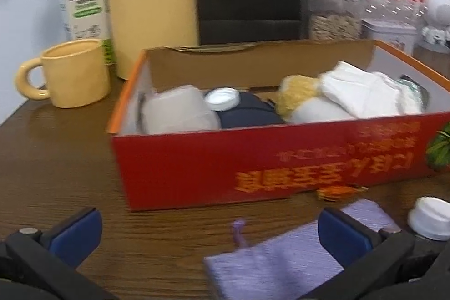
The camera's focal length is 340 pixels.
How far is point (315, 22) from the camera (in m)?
0.587
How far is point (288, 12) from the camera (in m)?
0.587
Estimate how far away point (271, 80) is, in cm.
45.4
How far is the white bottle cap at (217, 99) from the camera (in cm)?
31.2
